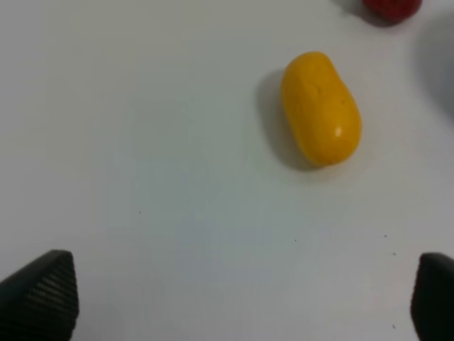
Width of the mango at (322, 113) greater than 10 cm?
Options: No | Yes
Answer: No
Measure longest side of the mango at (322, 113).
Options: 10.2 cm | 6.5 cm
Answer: 10.2 cm
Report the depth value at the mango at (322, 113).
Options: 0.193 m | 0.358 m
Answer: 0.358 m
